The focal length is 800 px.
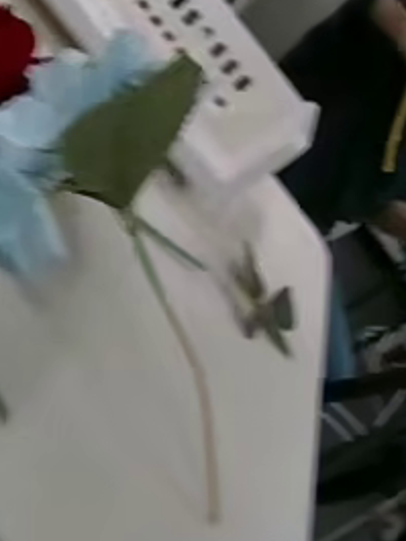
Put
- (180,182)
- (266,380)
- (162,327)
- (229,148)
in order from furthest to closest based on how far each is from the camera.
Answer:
(229,148) → (180,182) → (266,380) → (162,327)

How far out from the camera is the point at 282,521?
1.790ft

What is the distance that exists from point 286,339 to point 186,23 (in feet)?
1.359

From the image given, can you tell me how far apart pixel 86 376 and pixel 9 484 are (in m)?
0.109

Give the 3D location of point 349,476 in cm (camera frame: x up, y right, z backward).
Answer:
(-33.3, 23.4, -134.5)

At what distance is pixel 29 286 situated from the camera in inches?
17.71

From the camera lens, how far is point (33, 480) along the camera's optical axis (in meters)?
0.360

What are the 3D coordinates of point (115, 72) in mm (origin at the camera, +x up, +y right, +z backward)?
(106, -47, -423)

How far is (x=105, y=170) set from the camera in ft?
1.429

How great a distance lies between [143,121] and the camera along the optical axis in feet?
1.385

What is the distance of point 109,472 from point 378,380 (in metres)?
1.211

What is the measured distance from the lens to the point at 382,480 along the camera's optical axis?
1.320 m

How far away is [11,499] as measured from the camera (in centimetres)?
34.1

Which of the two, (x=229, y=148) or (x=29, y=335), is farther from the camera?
(x=229, y=148)

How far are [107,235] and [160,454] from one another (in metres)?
0.178

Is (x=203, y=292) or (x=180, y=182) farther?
(x=180, y=182)

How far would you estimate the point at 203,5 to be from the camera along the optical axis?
3.106 ft

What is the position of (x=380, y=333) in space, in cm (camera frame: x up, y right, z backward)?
(-32.3, 90.2, -428.9)

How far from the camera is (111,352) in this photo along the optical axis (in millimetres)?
483

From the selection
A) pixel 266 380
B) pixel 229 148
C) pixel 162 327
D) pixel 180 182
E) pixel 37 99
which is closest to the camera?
pixel 37 99

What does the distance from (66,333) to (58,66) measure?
0.151 m

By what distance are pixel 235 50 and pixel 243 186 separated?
26.8cm

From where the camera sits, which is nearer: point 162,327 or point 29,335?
point 29,335
